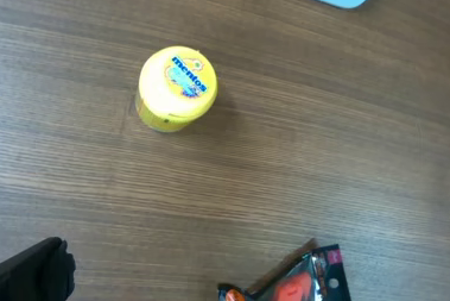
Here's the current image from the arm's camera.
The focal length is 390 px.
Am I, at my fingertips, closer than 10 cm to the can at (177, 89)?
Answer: no
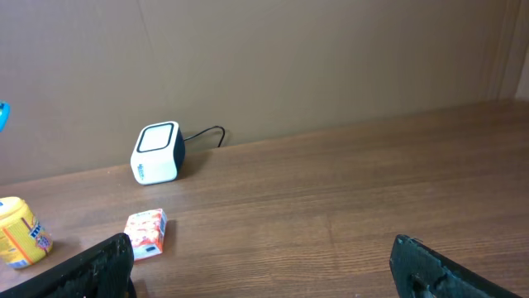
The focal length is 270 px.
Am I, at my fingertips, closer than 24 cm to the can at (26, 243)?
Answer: no
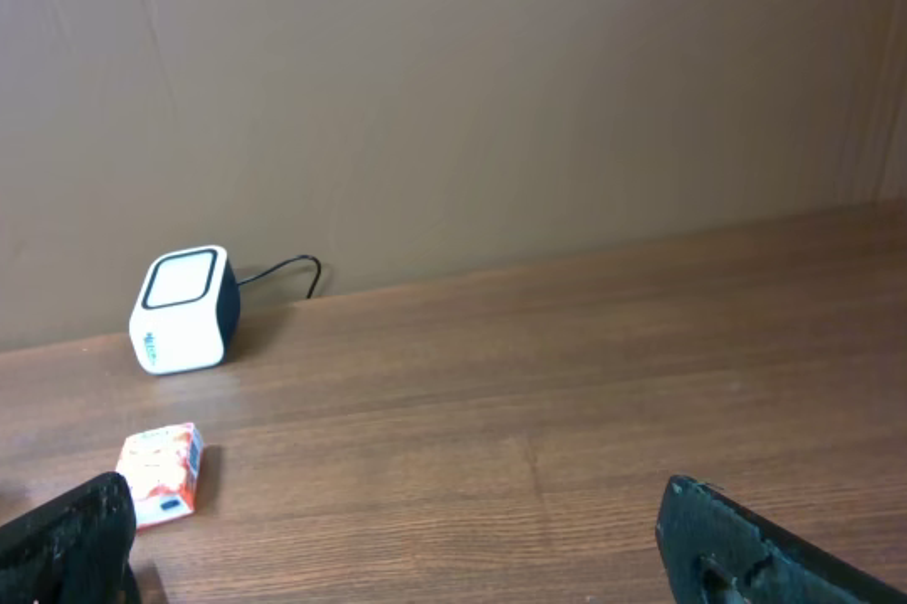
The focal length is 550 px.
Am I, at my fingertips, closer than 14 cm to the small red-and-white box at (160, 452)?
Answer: no
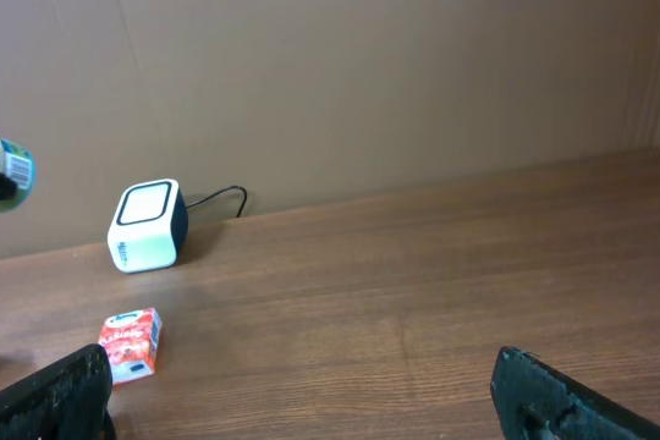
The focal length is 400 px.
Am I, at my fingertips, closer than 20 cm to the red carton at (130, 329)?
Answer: no
